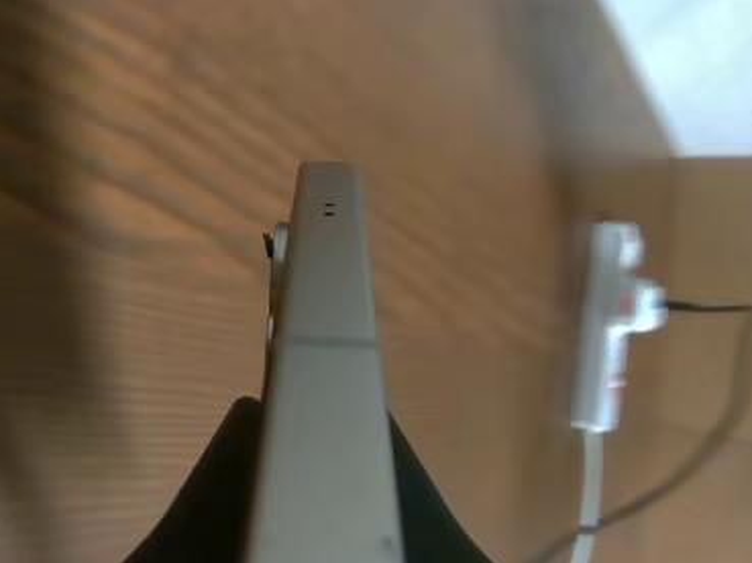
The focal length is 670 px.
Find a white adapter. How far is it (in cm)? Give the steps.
Position in the image: (624, 311)
Opposite edges: (612, 429), (631, 226)
Size in the image = √((631 - 612)² + (429 - 226)²) = 204 px
True size ≈ 20.5 cm
Depth = focal length × true size / size in the image = 670 × 20.5 / 204 = 67.3 cm
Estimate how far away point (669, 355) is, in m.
0.97
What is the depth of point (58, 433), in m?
0.20
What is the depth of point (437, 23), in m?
0.38
